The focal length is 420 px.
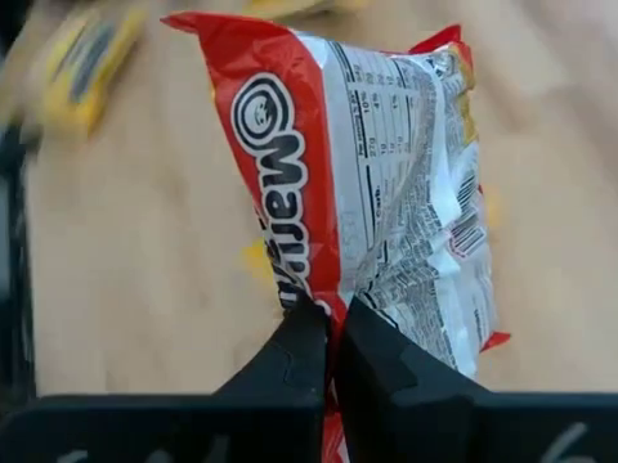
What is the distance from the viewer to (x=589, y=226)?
286 mm

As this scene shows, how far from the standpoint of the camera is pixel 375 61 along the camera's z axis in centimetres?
9.7

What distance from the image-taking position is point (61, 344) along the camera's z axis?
1.028ft

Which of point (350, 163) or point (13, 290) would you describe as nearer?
point (350, 163)

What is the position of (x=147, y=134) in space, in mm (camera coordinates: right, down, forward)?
(-147, -89, 372)

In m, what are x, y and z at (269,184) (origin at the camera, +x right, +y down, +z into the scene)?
(-0.008, -0.010, 0.087)

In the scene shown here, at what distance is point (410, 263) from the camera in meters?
0.117

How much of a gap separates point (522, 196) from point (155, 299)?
0.280 metres

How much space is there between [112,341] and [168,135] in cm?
18.1

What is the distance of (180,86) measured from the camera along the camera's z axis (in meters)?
0.386

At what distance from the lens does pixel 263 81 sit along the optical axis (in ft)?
0.270

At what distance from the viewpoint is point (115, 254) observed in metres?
0.334

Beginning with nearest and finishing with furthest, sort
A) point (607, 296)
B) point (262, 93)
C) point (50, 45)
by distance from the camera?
point (262, 93), point (607, 296), point (50, 45)

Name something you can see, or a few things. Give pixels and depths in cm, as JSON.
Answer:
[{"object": "red Maruchan noodle packet", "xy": [358, 167], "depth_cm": 9.1}]

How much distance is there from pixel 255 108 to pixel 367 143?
2.6 cm

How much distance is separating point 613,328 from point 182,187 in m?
0.321

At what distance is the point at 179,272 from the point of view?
320 mm

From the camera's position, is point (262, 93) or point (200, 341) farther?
point (200, 341)
